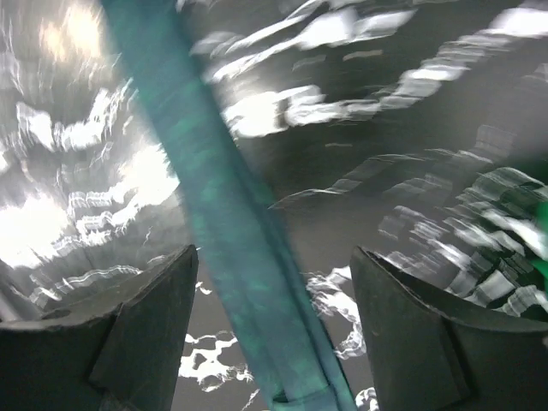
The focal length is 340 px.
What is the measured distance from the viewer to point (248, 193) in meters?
0.213

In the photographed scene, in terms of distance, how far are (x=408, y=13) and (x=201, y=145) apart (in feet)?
0.452

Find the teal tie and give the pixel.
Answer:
[223, 214]

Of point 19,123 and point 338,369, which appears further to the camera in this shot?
point 338,369

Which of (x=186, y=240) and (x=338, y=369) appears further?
(x=338, y=369)

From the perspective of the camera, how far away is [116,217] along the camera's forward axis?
22.3cm

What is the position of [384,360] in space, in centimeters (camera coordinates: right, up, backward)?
(3.4, -4.8, -10.6)

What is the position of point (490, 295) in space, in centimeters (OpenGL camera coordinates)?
(14.1, -5.8, -22.0)

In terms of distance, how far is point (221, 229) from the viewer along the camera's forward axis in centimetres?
22.0

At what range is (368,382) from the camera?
0.257 m

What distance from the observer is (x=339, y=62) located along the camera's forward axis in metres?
0.188

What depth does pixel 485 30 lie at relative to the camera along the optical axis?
0.180 metres

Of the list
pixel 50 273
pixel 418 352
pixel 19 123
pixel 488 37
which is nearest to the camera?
pixel 418 352

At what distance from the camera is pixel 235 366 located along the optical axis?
257 mm

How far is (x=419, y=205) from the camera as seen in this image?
21.2 cm

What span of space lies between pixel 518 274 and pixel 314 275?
0.129m

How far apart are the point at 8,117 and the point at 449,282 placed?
0.997 feet
